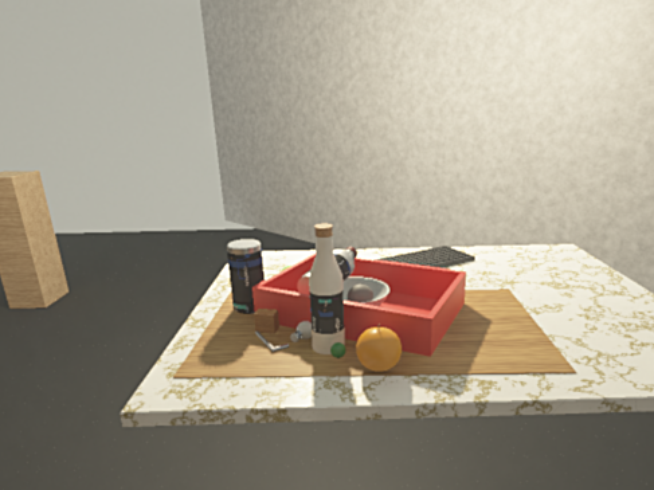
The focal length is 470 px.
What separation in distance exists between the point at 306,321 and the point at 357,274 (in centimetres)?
27.1

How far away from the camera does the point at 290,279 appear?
108.4cm

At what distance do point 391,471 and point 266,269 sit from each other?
1.038 m

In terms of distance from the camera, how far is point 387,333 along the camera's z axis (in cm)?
76.8

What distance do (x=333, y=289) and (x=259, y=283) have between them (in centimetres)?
23.5

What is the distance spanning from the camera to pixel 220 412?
708 mm

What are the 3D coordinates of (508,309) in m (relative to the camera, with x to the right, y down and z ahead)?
(0.392, 0.141, 0.995)

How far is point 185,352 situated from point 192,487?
1.179m

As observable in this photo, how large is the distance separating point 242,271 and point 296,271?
0.148 meters

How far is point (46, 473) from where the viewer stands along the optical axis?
190.1cm

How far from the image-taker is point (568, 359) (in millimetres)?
794

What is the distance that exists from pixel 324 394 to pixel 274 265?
0.661 metres

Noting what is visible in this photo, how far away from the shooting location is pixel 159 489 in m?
1.781

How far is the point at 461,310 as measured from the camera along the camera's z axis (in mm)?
999

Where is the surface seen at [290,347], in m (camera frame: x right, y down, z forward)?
(-0.067, 0.192, 0.879)

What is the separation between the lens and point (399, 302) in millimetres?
1047

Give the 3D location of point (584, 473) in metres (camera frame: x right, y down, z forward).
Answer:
(0.997, 0.885, 1.725)

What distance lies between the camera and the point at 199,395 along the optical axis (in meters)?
0.746
